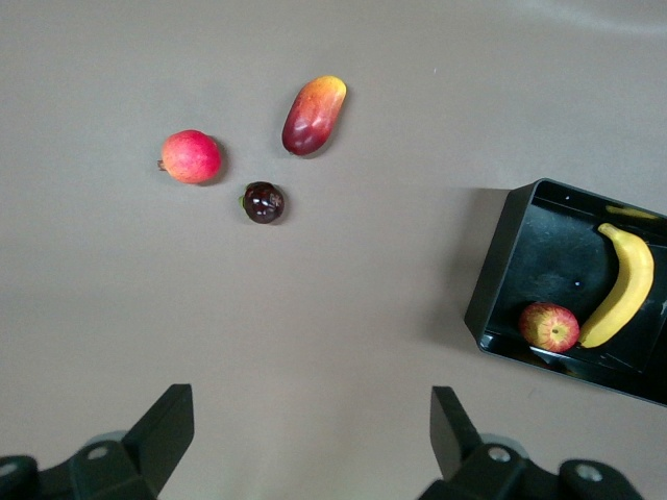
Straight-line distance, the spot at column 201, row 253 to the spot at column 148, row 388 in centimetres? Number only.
25
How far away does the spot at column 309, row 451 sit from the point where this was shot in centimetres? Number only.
67
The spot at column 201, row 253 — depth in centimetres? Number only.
64
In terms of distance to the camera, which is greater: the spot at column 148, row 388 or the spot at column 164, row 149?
spot at column 148, row 388
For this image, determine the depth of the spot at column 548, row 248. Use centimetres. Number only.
62
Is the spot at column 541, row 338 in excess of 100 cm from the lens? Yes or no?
No
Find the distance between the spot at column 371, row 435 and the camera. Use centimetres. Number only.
67
